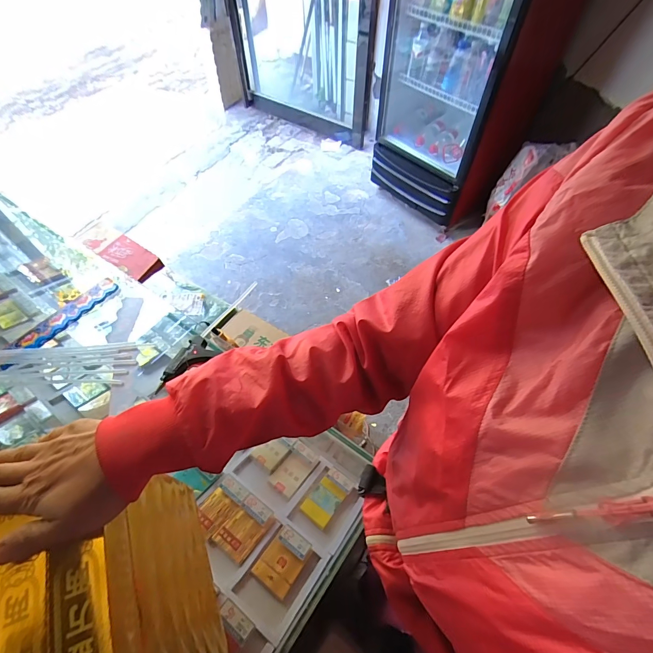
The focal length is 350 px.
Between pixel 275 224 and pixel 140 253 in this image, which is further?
pixel 275 224

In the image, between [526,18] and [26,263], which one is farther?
[526,18]

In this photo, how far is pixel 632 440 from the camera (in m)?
0.172

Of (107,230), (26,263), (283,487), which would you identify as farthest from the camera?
(107,230)

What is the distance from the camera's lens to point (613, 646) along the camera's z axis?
162 millimetres

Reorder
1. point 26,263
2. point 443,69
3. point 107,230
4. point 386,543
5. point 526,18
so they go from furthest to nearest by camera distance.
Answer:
point 443,69
point 526,18
point 107,230
point 26,263
point 386,543

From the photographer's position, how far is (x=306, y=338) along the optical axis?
1.105 ft

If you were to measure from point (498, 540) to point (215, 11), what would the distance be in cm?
290.1

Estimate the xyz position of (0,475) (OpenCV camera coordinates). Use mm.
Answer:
(-262, 120, 263)

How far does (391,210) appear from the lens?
206.1cm

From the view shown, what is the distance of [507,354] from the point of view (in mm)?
226

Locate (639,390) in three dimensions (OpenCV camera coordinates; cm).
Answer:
(14.7, 3.1, 17.3)

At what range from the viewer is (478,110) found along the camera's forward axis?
1588mm

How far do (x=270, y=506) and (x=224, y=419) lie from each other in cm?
46.1

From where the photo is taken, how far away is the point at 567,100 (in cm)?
169.4

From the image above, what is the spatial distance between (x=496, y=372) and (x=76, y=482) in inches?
11.87

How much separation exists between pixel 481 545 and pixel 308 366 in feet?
0.578

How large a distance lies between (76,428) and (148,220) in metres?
2.006

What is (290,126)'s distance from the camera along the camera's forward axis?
2.379 metres

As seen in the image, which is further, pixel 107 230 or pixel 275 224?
pixel 275 224

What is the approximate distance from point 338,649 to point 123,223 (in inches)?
84.67

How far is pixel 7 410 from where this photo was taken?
0.635 meters

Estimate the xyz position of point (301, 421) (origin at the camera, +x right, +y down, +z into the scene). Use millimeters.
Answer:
(-24, 86, 311)
